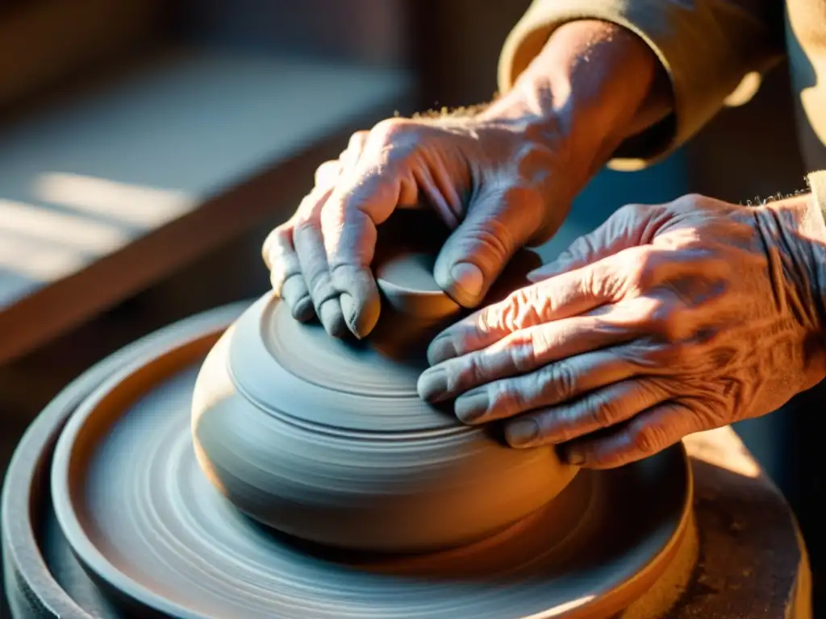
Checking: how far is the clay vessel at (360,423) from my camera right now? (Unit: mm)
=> 645
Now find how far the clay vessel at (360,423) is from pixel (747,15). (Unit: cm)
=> 36.6
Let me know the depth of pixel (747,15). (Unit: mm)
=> 855
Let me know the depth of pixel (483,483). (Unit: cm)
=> 64.3
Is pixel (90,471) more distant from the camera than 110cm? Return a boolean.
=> False
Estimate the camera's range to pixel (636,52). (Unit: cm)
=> 82.9
